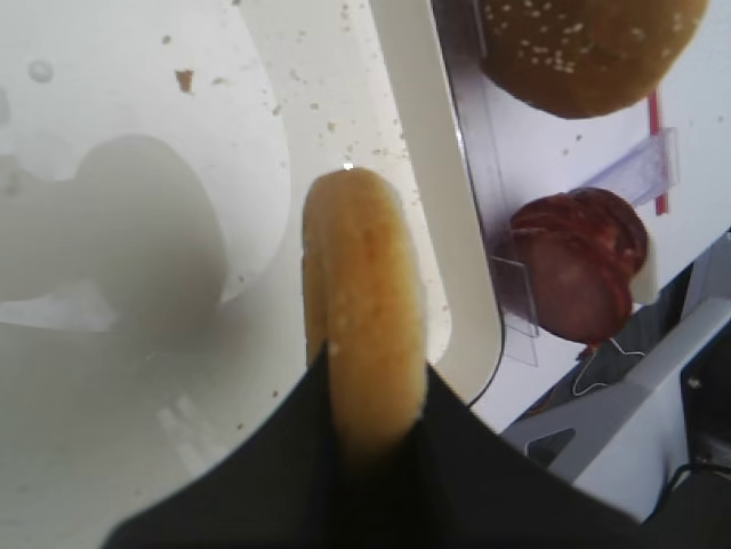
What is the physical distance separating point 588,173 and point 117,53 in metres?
0.246

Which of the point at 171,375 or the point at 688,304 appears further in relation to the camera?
the point at 688,304

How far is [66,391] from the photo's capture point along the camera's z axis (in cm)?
17.3

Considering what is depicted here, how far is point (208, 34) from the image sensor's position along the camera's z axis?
17.9cm

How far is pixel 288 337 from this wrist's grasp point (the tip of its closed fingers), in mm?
101

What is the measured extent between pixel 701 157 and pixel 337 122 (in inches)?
11.56

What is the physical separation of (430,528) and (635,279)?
0.216 meters

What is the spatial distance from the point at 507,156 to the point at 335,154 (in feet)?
0.327

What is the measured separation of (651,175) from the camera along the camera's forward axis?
33.9cm

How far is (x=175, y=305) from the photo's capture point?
7.40 inches

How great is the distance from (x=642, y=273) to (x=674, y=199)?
154mm

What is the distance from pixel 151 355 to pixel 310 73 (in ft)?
0.366

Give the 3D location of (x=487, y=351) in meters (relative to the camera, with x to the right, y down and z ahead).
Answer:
(0.056, 0.048, 0.259)

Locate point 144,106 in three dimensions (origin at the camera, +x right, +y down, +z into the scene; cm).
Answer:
(-6.8, -4.3, 17.1)

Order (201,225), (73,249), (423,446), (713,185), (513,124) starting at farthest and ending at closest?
1. (713,185)
2. (513,124)
3. (201,225)
4. (73,249)
5. (423,446)

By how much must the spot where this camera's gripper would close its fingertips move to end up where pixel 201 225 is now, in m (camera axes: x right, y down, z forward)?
(-0.056, -0.035, 0.067)

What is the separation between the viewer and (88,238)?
0.169 meters

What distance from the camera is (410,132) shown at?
229mm

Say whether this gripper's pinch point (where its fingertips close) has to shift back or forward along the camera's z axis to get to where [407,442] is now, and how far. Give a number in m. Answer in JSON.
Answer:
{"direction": "back", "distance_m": 0.037}

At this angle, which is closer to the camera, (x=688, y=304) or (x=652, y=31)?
(x=652, y=31)

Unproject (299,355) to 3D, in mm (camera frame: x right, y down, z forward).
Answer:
(-27, 42, 221)

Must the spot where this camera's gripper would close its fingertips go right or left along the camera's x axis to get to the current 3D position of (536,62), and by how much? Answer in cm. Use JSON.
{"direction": "right", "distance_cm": 5.8}

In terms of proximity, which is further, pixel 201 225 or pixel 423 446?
pixel 201 225

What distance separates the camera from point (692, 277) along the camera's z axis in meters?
0.422

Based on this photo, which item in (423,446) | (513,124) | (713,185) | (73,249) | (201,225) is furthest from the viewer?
(713,185)

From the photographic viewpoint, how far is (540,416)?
0.424 metres

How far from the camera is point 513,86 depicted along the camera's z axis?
0.688 feet
